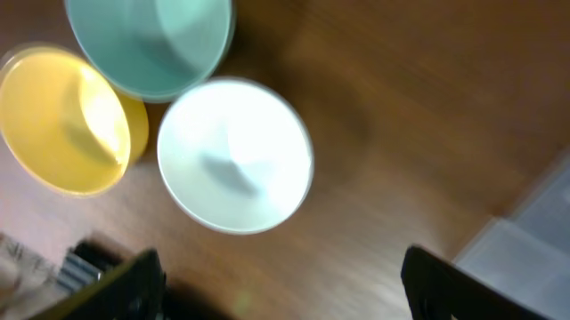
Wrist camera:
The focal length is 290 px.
Prompt: Which way should the camera pan to bring the cup to the centre of the view, left or right?
Response: Left.

Prompt: Compared with panning left, does panning the camera right carry more or less chance of the cup blocking the middle of the view?
Response: Less.

